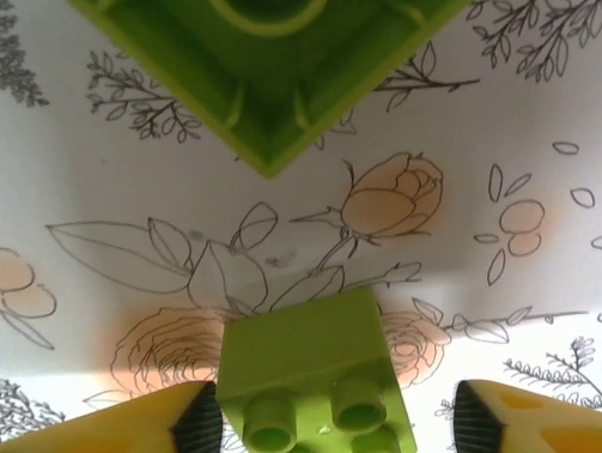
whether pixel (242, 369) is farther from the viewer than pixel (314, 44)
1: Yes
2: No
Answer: 1
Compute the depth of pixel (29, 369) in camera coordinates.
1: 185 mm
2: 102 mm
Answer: 2
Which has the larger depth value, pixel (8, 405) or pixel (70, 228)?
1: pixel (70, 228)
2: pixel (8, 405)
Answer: 2
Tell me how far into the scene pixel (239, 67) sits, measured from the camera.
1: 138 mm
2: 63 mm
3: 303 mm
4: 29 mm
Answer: 2
